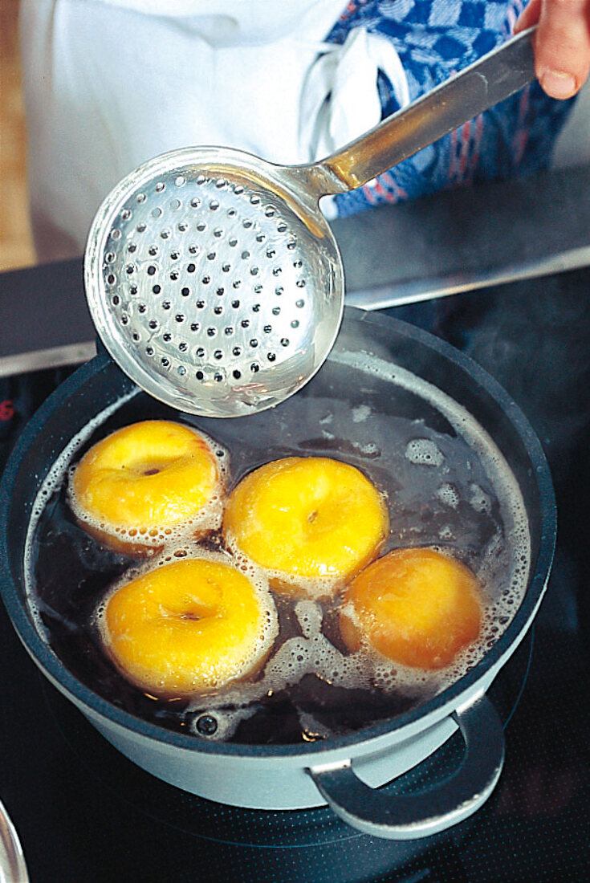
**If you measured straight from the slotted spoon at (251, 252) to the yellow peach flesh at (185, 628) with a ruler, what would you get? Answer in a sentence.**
I'd say 179 millimetres.

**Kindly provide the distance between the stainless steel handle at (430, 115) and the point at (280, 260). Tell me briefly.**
About 99 millimetres.

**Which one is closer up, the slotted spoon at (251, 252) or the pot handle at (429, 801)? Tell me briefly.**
The pot handle, it seems.

